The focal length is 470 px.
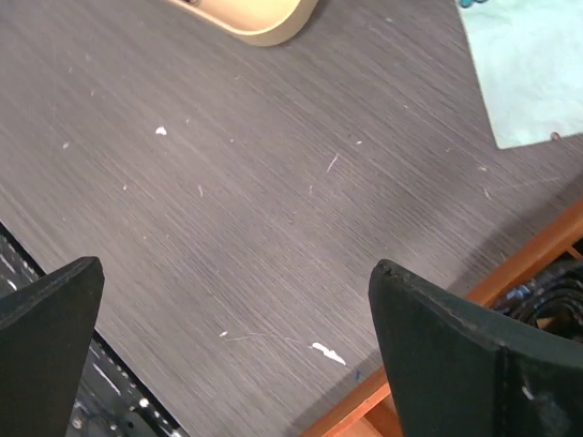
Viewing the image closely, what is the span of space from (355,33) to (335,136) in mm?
77

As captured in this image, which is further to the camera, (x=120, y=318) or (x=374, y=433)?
(x=120, y=318)

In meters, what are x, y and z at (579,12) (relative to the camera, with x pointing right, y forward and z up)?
(0.183, 0.314, 0.132)

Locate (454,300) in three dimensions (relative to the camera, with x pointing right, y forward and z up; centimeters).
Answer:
(3.7, 10.9, -1.9)

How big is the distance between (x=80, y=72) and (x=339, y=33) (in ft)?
0.79

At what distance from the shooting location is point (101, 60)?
408 millimetres

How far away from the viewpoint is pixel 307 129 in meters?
0.36

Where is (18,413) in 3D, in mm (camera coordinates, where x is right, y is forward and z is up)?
(-56, 90, -41)

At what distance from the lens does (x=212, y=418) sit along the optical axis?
404mm

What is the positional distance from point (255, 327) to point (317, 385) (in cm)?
6.7

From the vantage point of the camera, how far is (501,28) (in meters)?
0.33

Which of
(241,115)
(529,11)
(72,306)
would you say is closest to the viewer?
(72,306)

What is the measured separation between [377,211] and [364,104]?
0.265 feet

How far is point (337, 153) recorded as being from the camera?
0.36 metres

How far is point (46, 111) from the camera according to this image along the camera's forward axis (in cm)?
42.8

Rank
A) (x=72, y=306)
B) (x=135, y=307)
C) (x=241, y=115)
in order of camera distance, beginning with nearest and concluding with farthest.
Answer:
(x=72, y=306), (x=241, y=115), (x=135, y=307)

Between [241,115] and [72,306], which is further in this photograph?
[241,115]

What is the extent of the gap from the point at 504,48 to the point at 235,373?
32.0 centimetres

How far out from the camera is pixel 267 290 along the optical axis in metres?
0.38

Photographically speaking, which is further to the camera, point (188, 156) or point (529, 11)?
point (188, 156)

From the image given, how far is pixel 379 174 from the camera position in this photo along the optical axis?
1.161ft

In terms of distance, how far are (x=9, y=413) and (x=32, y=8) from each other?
1.516ft

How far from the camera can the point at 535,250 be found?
0.982ft
